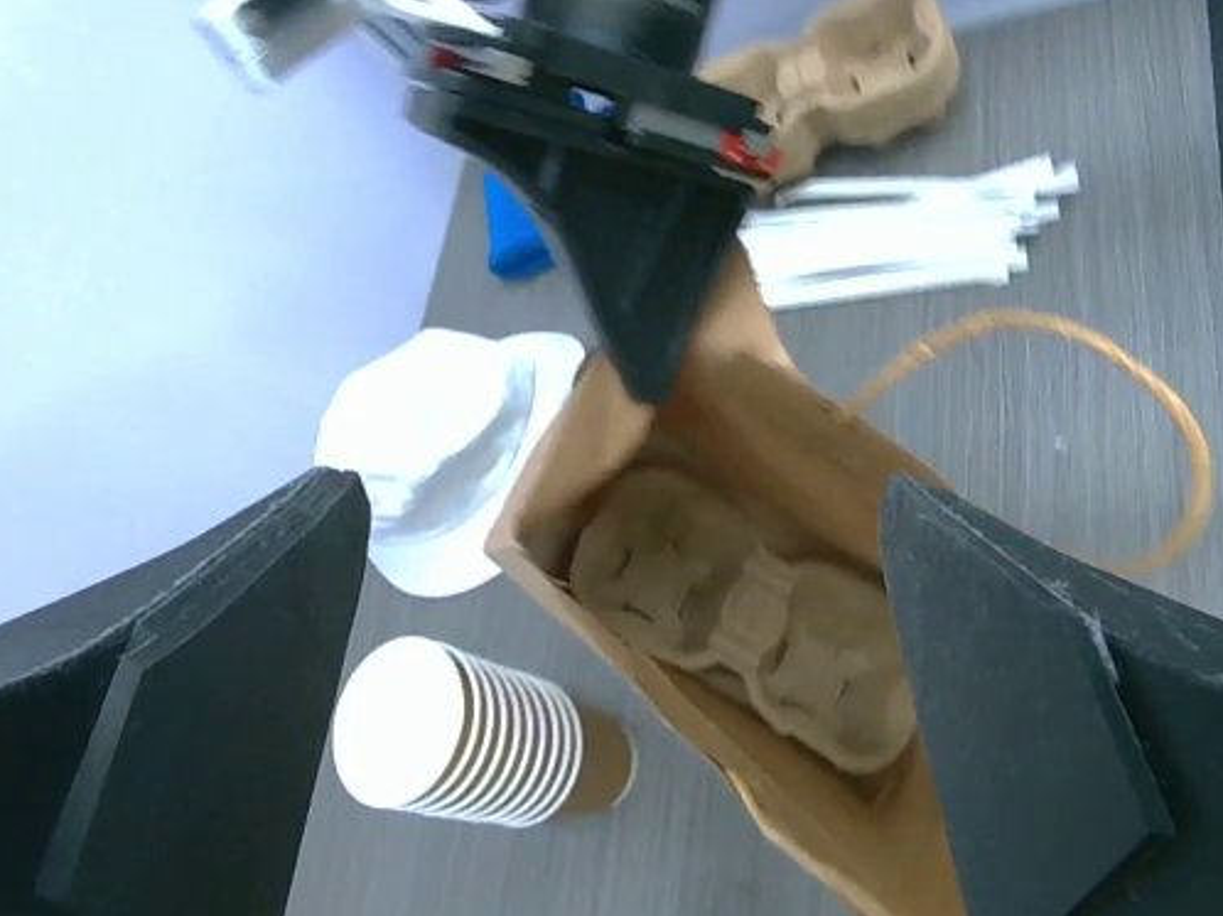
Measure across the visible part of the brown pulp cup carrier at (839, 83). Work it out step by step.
True span: about 10.8 cm
Edges: (810, 21), (869, 145)
Apparent span = sqrt((869 - 810)^2 + (145 - 21)^2) = 137 px
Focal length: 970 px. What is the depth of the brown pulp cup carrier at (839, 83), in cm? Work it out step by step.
Depth = focal length * true span / apparent span = 970 * 10.8 / 137 = 76.5 cm
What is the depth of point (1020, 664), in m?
0.097
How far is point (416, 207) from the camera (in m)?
0.982
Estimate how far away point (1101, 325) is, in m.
0.612
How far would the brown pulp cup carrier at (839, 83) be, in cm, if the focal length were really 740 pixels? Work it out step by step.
Depth = focal length * true span / apparent span = 740 * 10.8 / 137 = 58.3 cm
